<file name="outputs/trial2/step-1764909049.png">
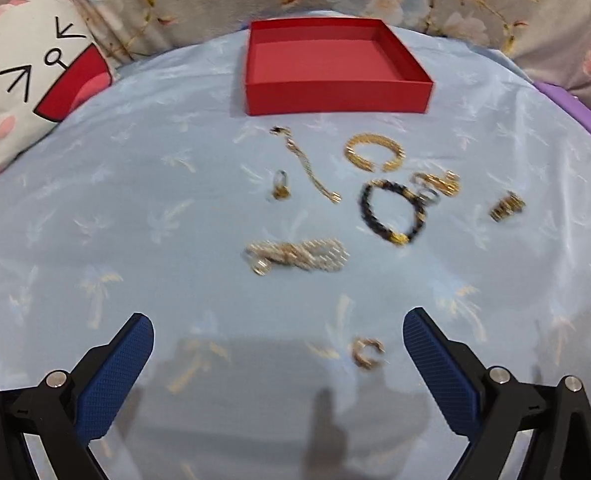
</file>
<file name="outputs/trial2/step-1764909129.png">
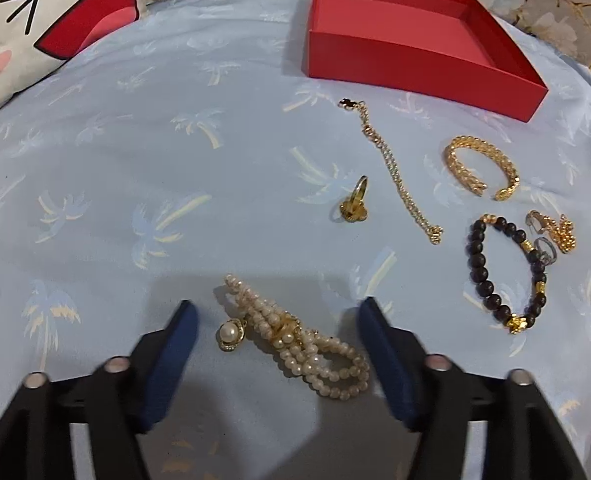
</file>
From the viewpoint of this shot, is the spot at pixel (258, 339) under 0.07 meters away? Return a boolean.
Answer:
false
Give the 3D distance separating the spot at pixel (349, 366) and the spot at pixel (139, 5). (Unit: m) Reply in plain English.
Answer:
~0.560 meters
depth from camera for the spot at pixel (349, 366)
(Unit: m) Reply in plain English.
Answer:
I'd estimate 0.114 meters.
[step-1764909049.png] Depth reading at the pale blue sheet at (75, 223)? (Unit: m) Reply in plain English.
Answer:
The pale blue sheet at (75, 223) sits about 0.241 meters away.
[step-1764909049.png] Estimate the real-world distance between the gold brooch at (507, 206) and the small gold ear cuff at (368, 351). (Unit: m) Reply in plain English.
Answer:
I get 0.198 meters.
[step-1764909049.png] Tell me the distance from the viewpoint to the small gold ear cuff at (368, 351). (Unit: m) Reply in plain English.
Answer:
0.173 meters or so.
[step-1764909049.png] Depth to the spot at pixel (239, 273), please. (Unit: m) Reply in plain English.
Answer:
Around 0.211 meters.
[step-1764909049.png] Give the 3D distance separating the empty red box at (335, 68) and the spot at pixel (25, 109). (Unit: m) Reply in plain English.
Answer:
Roughly 0.510 meters in a straight line.
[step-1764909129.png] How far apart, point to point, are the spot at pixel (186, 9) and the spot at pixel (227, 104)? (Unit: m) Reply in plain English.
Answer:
They're about 0.250 meters apart.
